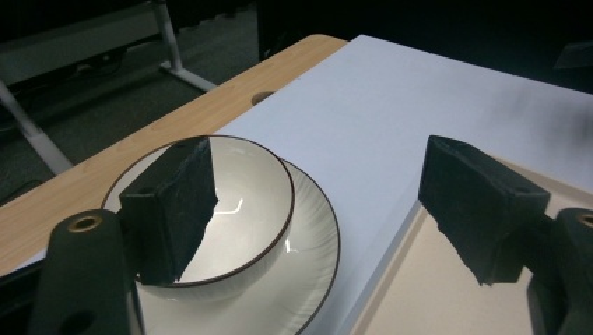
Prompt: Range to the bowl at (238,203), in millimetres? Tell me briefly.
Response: Maybe 240 millimetres.

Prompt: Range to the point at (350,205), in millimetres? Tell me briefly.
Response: Maybe 272 millimetres.

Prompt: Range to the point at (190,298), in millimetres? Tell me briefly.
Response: Maybe 154 millimetres.

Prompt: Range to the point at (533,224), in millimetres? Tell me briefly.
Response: Maybe 70 millimetres.

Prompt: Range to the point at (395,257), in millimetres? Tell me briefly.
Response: Maybe 220 millimetres.

